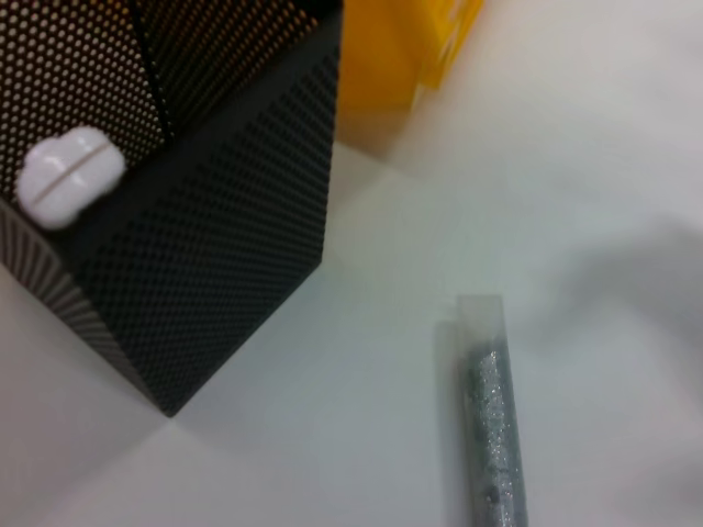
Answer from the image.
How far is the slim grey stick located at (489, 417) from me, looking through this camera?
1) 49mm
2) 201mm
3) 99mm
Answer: 2) 201mm
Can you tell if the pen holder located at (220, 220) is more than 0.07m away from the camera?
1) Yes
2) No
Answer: 1) Yes
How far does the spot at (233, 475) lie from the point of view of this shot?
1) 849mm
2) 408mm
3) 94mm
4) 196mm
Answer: 4) 196mm
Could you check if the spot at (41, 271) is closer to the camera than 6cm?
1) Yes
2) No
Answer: 2) No
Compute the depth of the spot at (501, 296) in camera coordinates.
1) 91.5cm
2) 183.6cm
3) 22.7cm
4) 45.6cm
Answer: 3) 22.7cm
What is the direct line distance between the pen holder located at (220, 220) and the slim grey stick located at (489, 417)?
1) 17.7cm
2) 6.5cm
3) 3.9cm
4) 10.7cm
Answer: 4) 10.7cm
